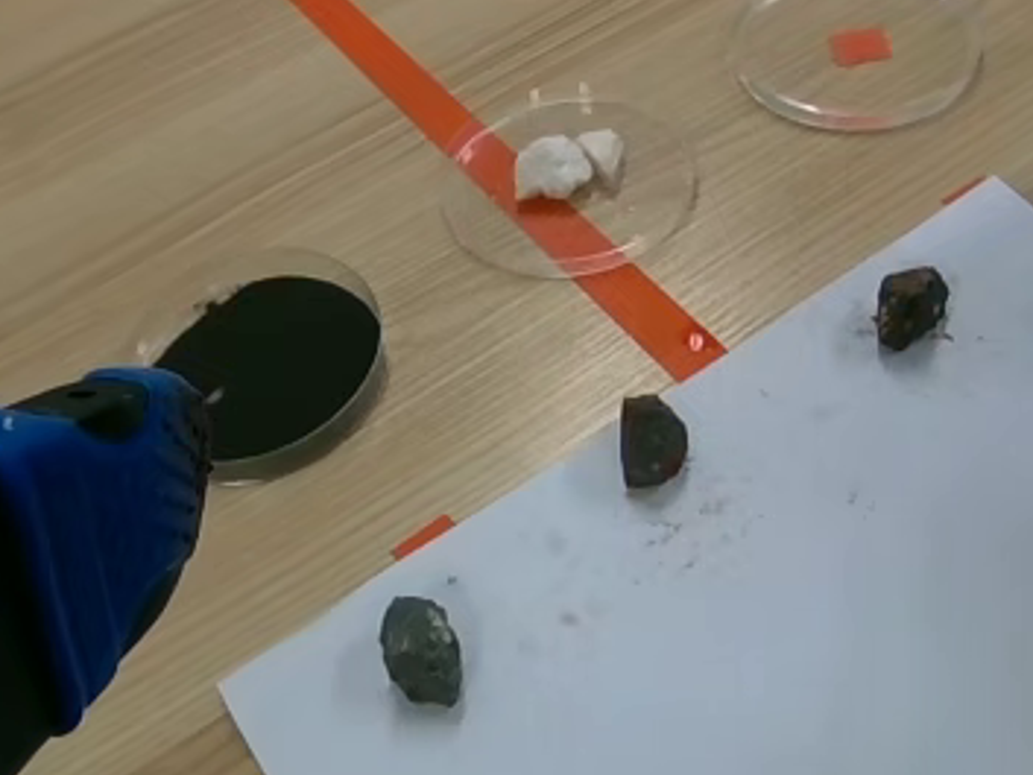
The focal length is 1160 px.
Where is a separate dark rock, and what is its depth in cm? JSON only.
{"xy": [417, 633], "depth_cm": 29.5}
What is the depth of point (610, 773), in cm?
28.8
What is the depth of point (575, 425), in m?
0.352
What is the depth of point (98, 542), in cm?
9.8
